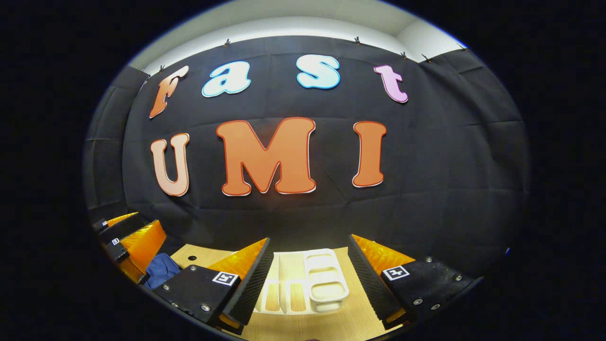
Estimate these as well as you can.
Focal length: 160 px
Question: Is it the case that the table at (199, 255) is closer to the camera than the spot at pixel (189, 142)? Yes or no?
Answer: no

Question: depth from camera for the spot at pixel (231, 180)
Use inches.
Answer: roughly 19.7 inches

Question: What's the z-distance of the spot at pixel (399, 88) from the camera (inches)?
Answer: roughly 20.0 inches

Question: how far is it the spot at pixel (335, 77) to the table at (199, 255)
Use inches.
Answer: roughly 45.2 inches

